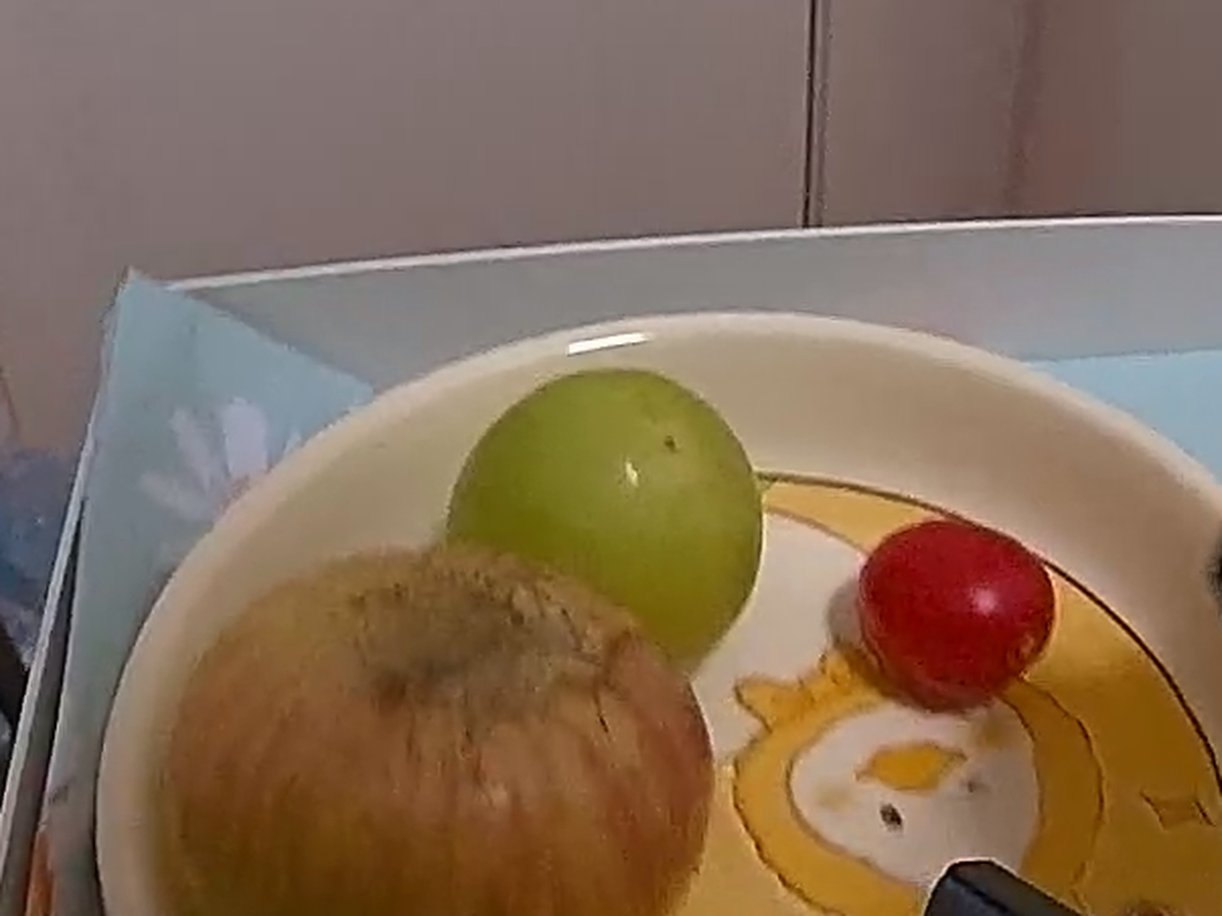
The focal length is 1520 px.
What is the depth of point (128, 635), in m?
0.243
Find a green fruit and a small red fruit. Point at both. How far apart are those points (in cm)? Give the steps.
Green fruit: pixel (611, 479), depth ~ 23.3 cm
Small red fruit: pixel (949, 596), depth ~ 24.2 cm
Difference in the image plane ~ 6.1 cm
Depth difference = 24.2 - 23.3 = 0.9 cm
Distance = sqrt(difference in the image plane**2 + depth difference**2) = sqrt(6.1**2 + 0.9**2) = 6.2 cm
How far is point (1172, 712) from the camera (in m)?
0.242
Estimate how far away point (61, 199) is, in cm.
125.5
